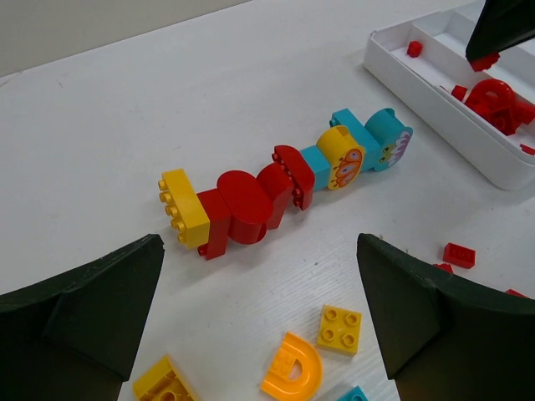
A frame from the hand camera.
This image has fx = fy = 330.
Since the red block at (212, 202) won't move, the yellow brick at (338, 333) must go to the left in the image to meet it.
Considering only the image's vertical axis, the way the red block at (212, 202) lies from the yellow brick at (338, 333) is up.
